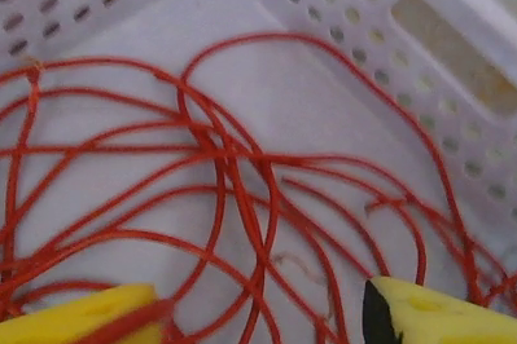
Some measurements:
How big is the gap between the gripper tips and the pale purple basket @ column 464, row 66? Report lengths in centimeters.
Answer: Something like 16.0 cm.
